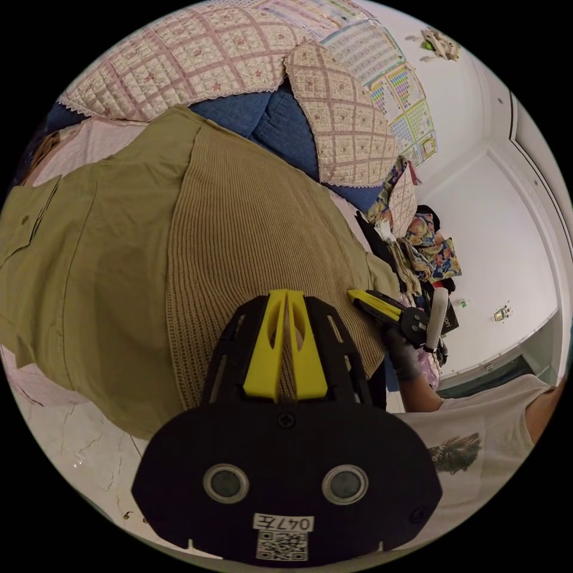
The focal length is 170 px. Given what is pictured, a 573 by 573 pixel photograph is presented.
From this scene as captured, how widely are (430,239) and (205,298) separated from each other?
3.426 m

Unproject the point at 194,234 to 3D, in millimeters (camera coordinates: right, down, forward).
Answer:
(-172, -106, 273)

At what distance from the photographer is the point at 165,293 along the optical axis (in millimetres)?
186

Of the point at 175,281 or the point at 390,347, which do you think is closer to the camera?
the point at 175,281

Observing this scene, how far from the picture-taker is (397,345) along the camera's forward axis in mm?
450

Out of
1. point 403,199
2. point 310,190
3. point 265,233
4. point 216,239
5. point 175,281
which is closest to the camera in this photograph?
point 175,281

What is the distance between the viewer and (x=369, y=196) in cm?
132.1

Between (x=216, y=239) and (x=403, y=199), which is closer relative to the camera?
(x=216, y=239)

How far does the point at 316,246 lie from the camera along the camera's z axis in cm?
54.5

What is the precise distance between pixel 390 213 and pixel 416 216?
1300 millimetres

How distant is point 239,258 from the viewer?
321mm

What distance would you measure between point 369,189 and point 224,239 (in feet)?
4.878

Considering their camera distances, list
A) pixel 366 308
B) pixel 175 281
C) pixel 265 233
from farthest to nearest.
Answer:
pixel 366 308
pixel 265 233
pixel 175 281

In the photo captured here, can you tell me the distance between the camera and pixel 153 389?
0.430ft

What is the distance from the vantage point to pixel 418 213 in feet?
7.579

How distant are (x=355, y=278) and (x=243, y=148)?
29.16 inches

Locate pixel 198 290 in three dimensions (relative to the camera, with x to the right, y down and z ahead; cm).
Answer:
(-12.6, -0.1, 21.9)

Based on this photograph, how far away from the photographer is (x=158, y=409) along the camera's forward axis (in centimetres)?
12.4

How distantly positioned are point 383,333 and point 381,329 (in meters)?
0.018

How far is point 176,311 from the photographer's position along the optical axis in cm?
17.9

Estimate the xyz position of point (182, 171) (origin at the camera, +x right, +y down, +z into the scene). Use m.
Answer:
(-0.257, -0.294, 0.302)

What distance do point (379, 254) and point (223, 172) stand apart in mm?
1125

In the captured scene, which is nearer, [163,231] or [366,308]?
[163,231]
